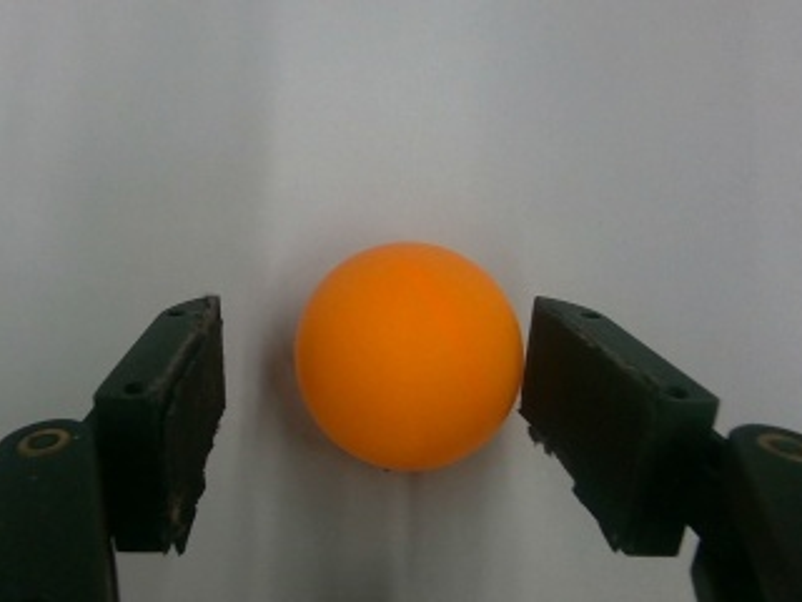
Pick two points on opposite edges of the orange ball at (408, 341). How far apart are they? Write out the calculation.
Physical size ≈ 3.9 cm
Edge pixels: (408, 244), (408, 470)
Apparent size = 470 − 244 = 226 px
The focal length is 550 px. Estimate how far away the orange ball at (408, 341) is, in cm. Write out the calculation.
Distance from the camera = focal length × physical size ÷ apparent size = 550 × 3.9 ÷ 226 = 9.5 cm
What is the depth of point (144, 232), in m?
0.129
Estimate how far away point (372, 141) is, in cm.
12.8
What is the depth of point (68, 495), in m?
0.055
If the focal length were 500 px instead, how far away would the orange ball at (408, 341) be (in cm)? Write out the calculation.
Distance from the camera = focal length × physical size ÷ apparent size = 500 × 3.9 ÷ 226 = 8.6 cm
